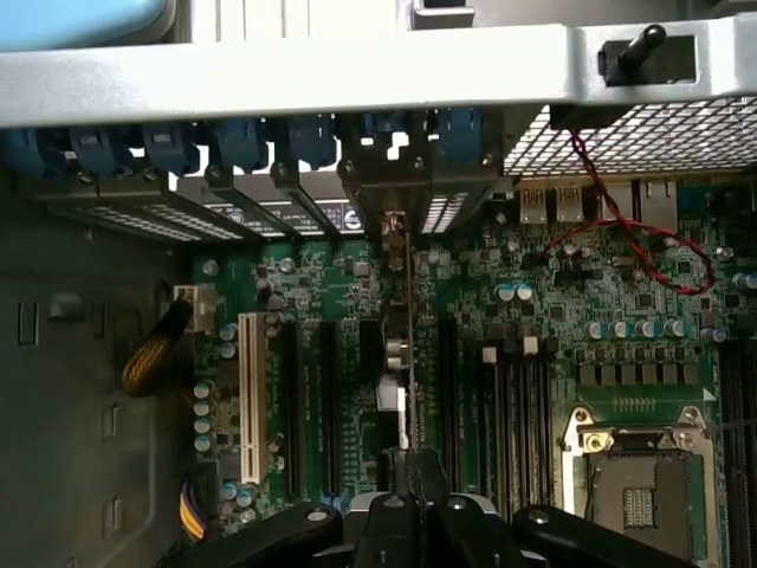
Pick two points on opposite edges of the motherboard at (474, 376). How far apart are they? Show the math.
Actual size ≈ 28.4 cm
Endpoints: (195, 376), (741, 376)
Size in pixels = 741 - 195 = 546 px
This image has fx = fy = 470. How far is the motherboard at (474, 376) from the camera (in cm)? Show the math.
Depth = focal length × actual size / size in pixels = 470 × 28.4 / 546 = 24.4 cm
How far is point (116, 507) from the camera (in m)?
0.19
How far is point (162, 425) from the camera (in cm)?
22.8
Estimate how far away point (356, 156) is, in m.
0.14
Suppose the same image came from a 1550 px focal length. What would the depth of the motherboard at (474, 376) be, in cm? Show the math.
Depth = focal length × actual size / size in pixels = 1550 × 28.4 / 546 = 80.6 cm
